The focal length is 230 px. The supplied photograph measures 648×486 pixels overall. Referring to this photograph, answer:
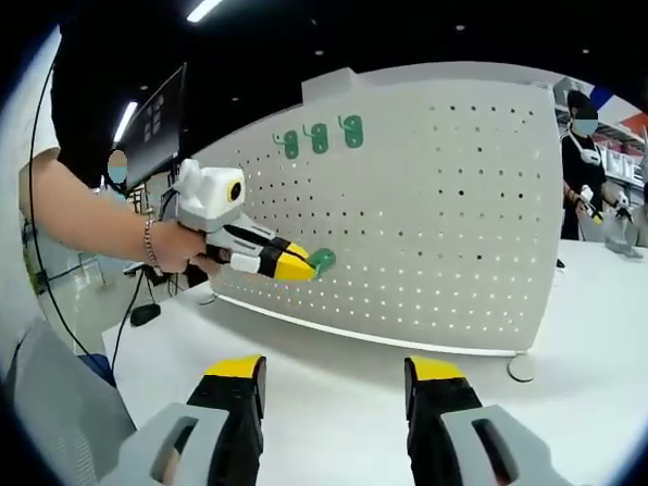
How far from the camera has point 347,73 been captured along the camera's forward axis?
2.33 meters

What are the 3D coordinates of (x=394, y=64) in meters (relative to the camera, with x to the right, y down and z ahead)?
(0.856, -2.264, 2.156)

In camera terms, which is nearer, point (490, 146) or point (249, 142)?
point (490, 146)

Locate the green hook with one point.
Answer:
(322, 261)

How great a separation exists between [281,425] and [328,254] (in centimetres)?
21.3

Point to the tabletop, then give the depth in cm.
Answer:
(329, 359), 31.6 cm

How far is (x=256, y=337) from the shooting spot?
1.271 feet

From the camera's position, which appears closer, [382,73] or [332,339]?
[332,339]

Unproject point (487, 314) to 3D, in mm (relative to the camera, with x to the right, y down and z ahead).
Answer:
(221, 95, 242)

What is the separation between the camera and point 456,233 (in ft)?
0.80

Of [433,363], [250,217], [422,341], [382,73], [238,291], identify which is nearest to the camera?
[433,363]

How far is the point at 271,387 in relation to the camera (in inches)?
10.42

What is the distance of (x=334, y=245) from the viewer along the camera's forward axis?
338mm

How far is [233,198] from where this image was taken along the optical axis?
247 mm

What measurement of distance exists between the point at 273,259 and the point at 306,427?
0.20 metres

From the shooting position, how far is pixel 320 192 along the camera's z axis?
0.33 m

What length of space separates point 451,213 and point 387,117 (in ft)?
0.46

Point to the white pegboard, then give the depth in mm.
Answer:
[449, 201], 240 mm

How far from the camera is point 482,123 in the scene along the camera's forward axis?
192 mm

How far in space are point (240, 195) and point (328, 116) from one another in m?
0.16
